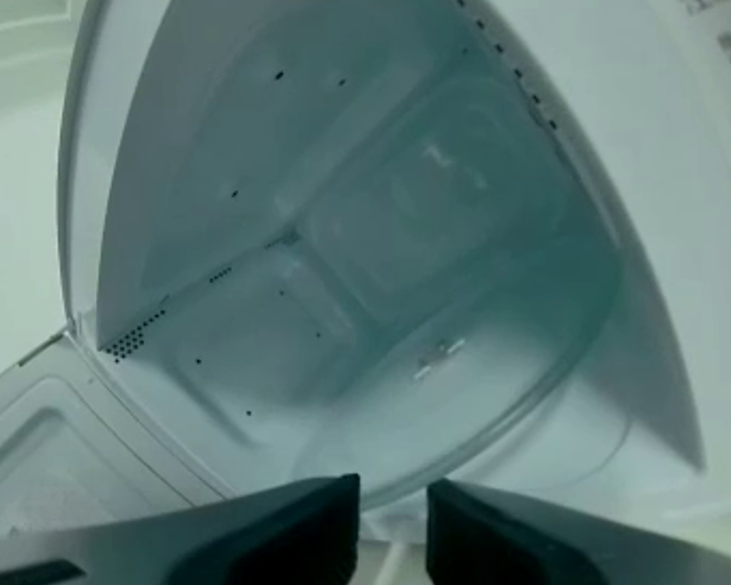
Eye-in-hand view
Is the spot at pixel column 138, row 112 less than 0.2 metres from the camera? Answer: Yes.
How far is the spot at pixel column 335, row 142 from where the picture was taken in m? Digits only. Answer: 0.270
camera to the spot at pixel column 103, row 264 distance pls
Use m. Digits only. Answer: 0.129
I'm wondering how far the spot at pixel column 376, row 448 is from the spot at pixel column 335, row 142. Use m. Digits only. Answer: 0.248
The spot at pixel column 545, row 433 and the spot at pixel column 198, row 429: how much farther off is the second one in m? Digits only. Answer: 0.102
